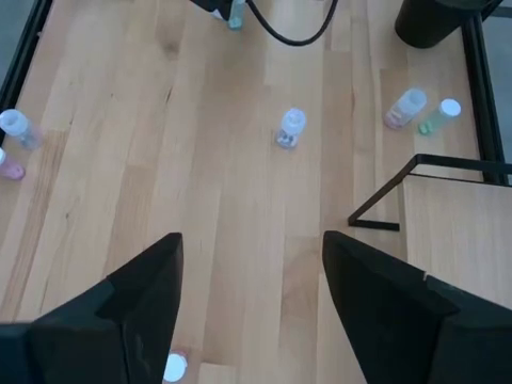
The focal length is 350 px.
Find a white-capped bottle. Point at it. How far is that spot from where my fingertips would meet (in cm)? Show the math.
Where the fingertips would meet: pixel (254, 248), depth ≈ 10.9 cm
White-capped bottle: pixel (16, 126), depth ≈ 45.4 cm
Ahead = object depth - fingertip depth = 45.4 - 10.9 = 34.5 cm
Right of the fingertips ≈ -28.1 cm
Down from the fingertips ≈ -10.2 cm
Straight-line distance = sqrt(ahead^2 + right^2 + down^2) = sqrt(34.5^2 + (-28.1)^2 + (-10.2)^2) = 45.6 cm
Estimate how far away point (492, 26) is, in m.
1.710
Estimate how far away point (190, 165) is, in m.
0.503
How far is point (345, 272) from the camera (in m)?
0.091
